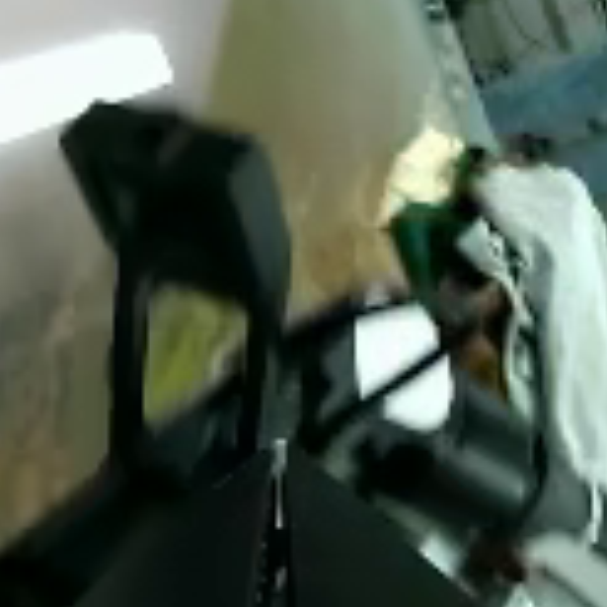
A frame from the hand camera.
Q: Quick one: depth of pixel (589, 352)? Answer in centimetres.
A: 97.7 cm.
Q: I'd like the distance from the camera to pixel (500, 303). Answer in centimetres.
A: 93.8 cm.
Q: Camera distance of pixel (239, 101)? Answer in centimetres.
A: 85.9 cm.
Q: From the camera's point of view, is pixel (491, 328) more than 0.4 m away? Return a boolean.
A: True
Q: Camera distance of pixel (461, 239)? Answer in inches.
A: 36.9 in.
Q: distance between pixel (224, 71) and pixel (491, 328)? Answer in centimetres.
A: 29.3 cm.
